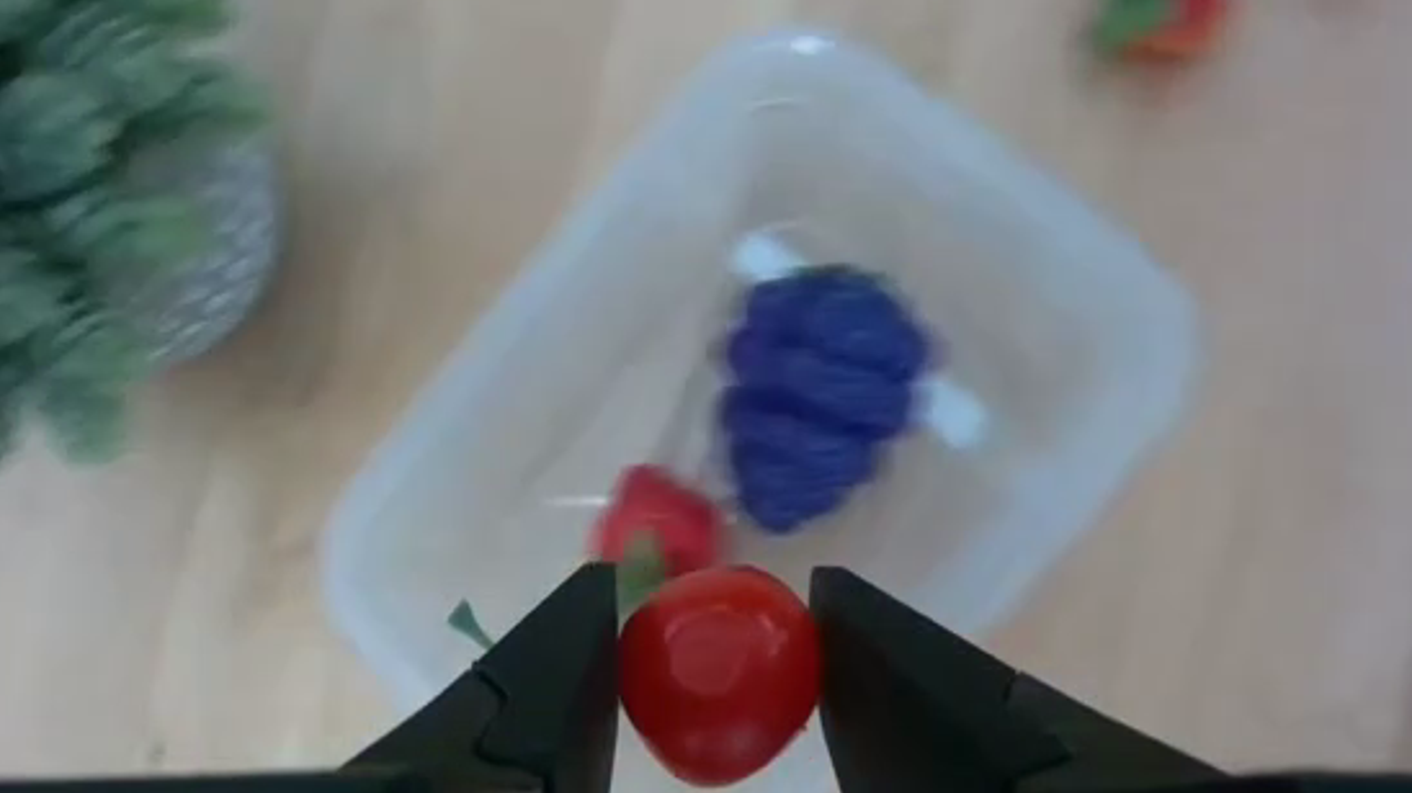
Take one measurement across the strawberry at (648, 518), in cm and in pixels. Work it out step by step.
True size ≈ 3.1 cm
Edges: (606, 506), (722, 540)
Size in the image = √((722 - 606)² + (540 - 506)²) = 121 px
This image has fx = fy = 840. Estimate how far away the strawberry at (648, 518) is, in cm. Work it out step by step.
Depth = focal length × true size / size in the image = 840 × 3.1 / 121 = 21.5 cm
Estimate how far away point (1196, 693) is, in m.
0.20
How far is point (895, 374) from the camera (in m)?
0.18
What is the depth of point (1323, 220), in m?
0.20
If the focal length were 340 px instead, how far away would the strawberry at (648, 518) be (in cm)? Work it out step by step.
Depth = focal length × true size / size in the image = 340 × 3.1 / 121 = 8.7 cm
